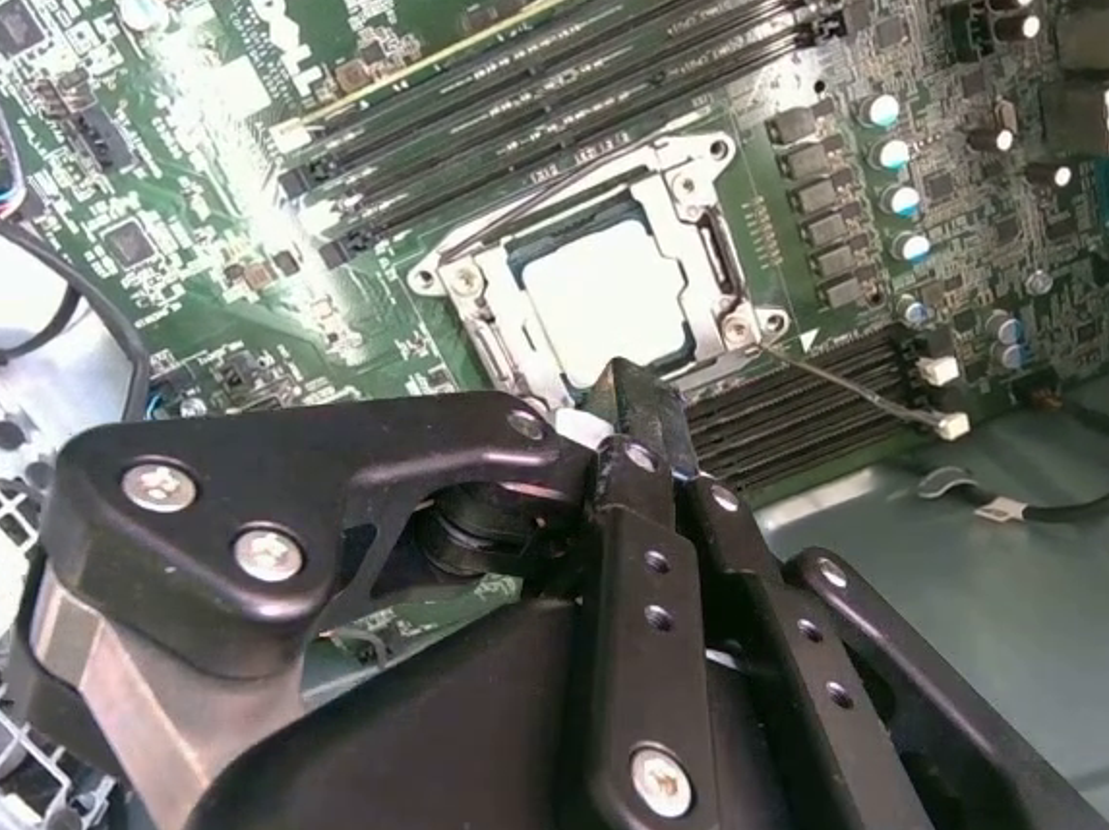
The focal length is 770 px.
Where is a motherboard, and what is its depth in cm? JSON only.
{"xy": [339, 194], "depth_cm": 21.3}
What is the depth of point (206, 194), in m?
0.22
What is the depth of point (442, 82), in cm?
20.8
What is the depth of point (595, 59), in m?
0.21
